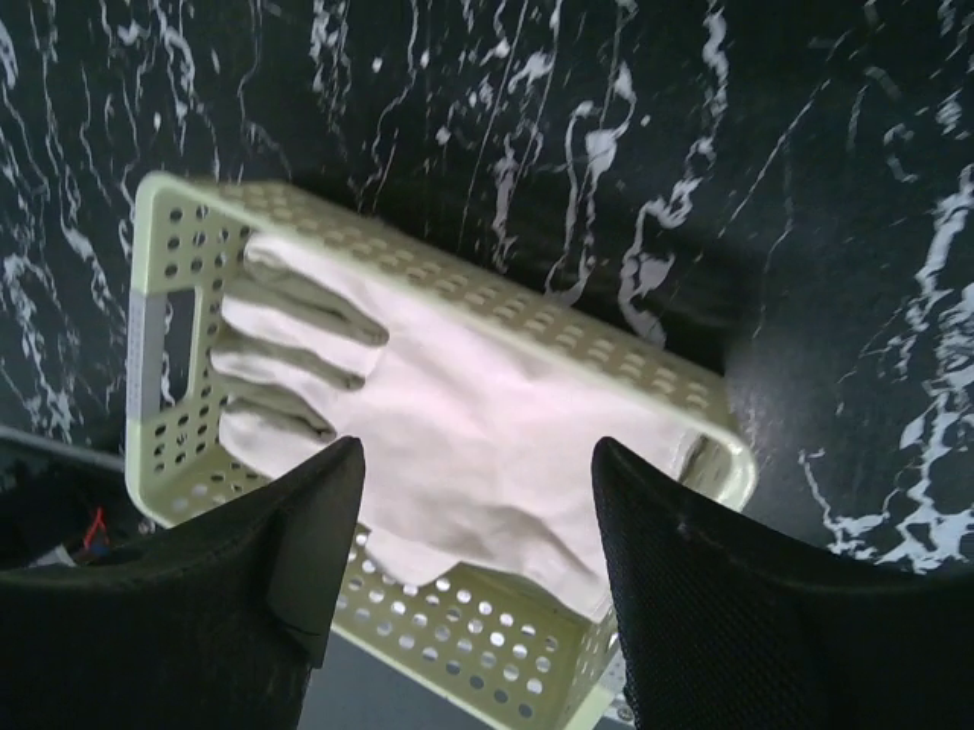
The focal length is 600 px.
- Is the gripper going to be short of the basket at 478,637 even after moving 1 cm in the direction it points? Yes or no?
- yes
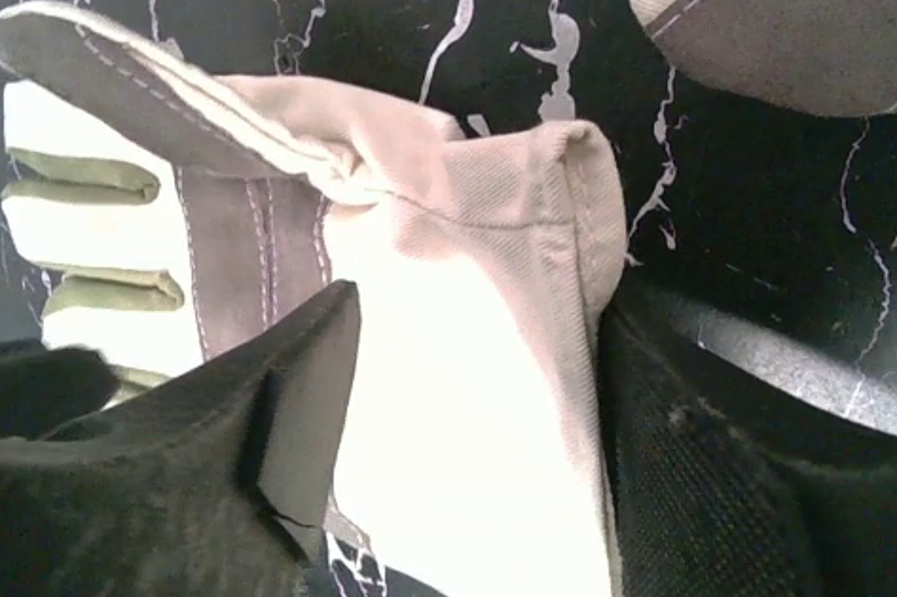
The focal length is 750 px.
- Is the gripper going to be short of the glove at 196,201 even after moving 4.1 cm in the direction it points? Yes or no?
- yes
